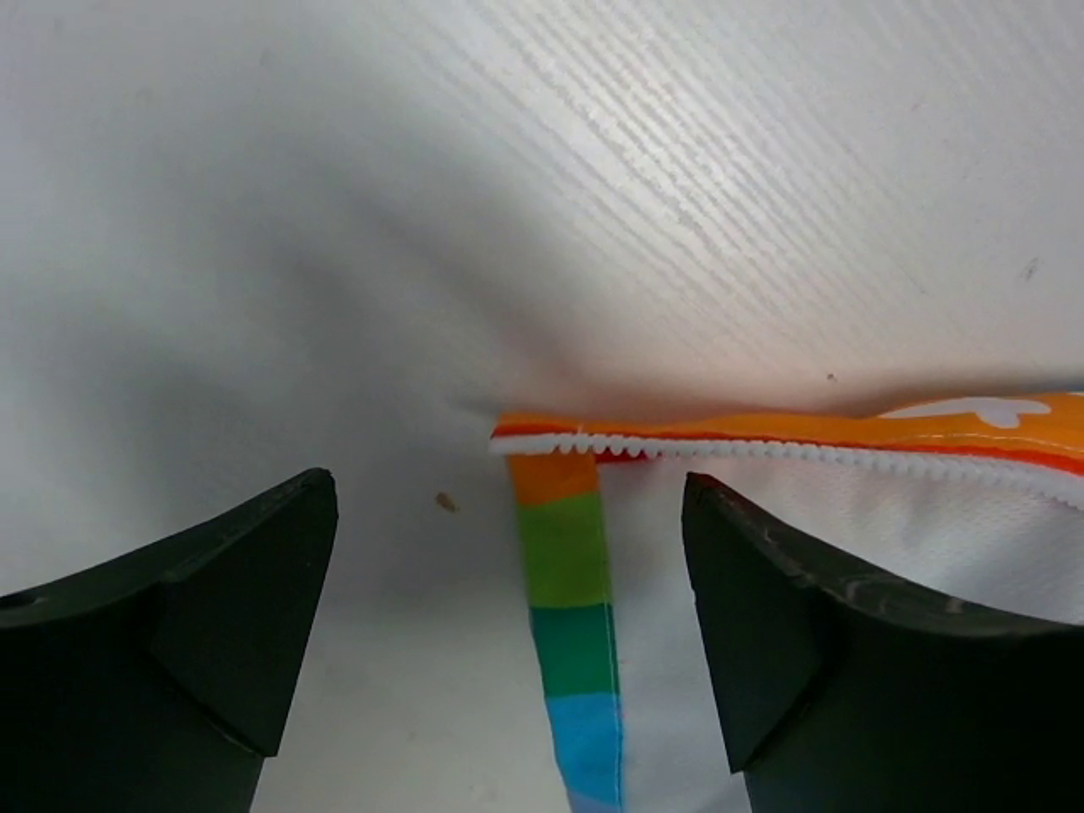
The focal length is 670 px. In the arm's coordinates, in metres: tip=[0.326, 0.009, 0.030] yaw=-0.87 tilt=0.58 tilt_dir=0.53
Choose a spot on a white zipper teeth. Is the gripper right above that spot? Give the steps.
White zipper teeth: pixel (1028, 478)
Where the gripper would land: (500, 458)
Gap right in the image: about 0.131 m
Gap up in the image: about -0.005 m
Image right, in the arm's axes = (cos(yaw), sin(yaw)) = (cos(-0.87), sin(-0.87)) = (0.645, -0.764)
Image up, in the arm's axes = (-sin(yaw), cos(yaw)) = (0.764, 0.645)
Move = gap right * image right + gap up * image up = 0.131 * (0.645, -0.764) + (-0.005) * (0.764, 0.645) = (0.081, -0.103) m
Target = tip + move = (0.326, 0.009) + (0.081, -0.103) = (0.407, -0.094) m
Distance to move = sqrt(0.081^2 + (-0.103)^2) = 0.131 m
Lined up (within 0.02 m)? 0.131 >= 0.02, so no
